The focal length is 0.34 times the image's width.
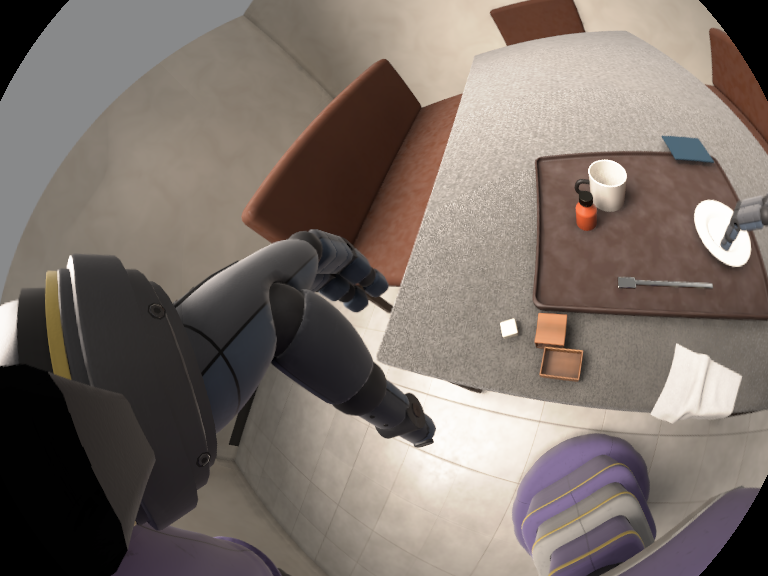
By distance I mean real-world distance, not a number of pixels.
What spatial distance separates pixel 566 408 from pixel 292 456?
6.017ft

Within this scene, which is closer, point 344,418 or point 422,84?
point 344,418

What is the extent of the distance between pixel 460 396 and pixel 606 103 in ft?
4.870

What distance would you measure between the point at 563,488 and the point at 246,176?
3.004 meters

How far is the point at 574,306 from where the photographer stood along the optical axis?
1.345ft

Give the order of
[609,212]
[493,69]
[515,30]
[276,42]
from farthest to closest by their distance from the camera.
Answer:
1. [276,42]
2. [515,30]
3. [493,69]
4. [609,212]

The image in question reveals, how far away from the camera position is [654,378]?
25.9 cm

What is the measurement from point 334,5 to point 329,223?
8.711 ft

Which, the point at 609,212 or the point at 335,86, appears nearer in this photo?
the point at 609,212

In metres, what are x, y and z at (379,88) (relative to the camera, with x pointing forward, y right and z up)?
(1.465, -0.032, 1.436)

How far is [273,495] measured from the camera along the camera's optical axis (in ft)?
4.867

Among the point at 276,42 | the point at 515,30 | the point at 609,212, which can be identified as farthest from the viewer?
the point at 276,42

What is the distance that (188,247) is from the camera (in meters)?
1.754

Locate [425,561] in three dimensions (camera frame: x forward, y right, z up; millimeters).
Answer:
(751, 208, -1372)

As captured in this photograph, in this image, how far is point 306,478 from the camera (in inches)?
55.73

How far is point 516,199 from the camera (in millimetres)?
640

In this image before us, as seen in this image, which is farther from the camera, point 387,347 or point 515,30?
point 515,30

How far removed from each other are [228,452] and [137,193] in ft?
8.521

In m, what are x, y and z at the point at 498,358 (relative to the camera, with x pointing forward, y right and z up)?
(0.488, 0.239, -0.147)

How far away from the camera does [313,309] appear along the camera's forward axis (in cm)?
7.3

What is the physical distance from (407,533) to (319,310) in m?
1.513

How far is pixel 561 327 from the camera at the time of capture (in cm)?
39.6

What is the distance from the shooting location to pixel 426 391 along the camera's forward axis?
128.9cm
